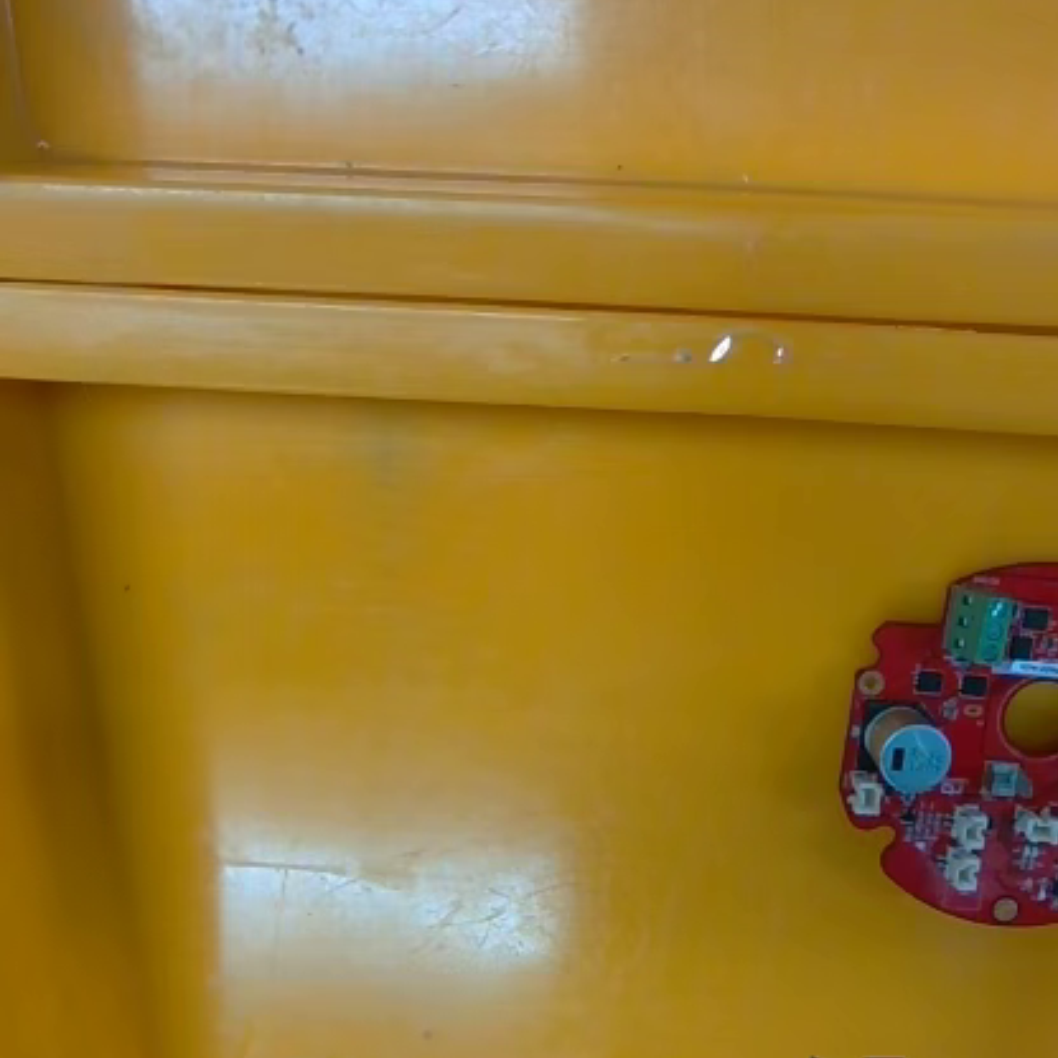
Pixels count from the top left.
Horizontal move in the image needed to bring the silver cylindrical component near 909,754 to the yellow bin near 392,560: left.
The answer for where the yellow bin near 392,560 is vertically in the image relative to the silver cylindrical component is up.
